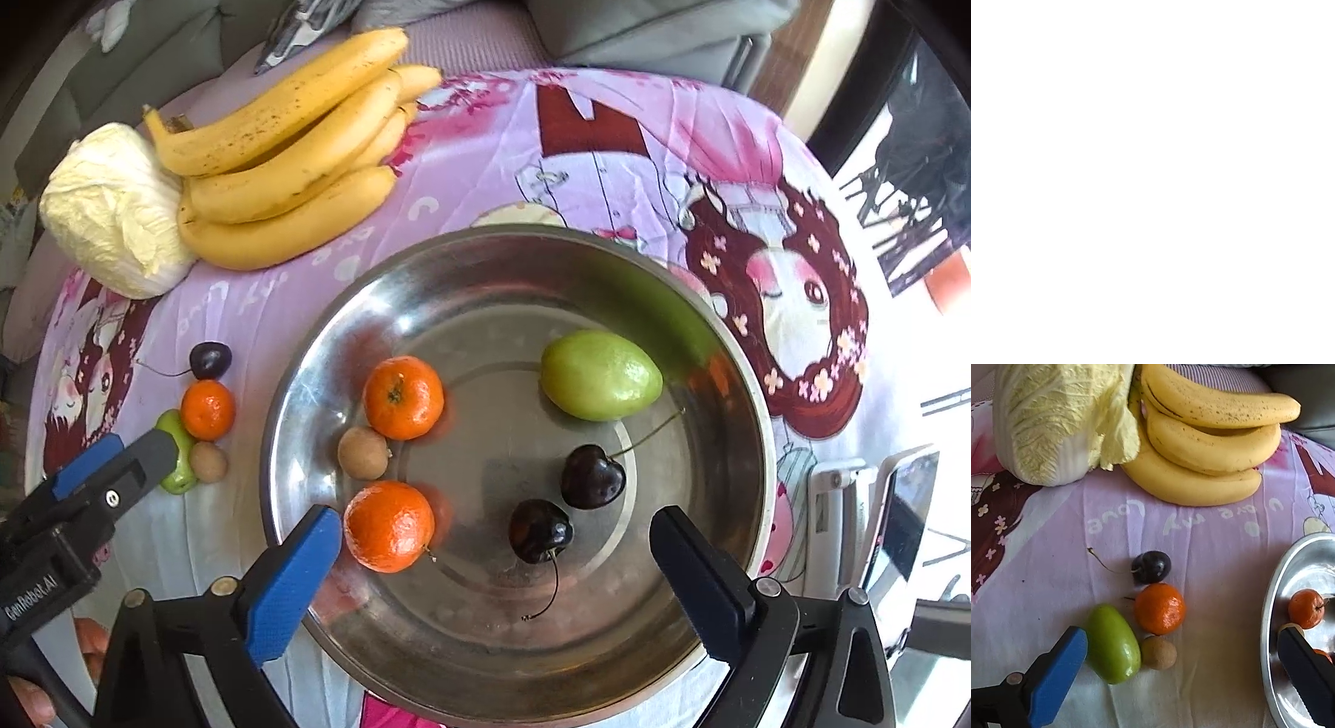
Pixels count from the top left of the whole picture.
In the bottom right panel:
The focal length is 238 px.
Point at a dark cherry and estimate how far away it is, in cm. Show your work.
Position in the image: (1151, 566)
Opposite edges: (1131, 571), (1171, 563)
Span in the image = √((1171 − 1131)² + (571 − 563)²) = 41 px
Physical span ≈ 3.1 cm
Depth = focal length × physical span ÷ span in the image = 238 × 3.1 ÷ 41 = 18.0 cm
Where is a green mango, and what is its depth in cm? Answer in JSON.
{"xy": [1112, 643], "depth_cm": 13.9}
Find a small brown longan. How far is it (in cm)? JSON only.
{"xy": [1158, 652], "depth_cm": 15.4}
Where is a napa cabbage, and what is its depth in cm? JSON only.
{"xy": [1062, 388], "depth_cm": 9.7}
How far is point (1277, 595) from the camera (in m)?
0.206
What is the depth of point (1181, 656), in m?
0.173
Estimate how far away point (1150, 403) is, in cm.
17.1
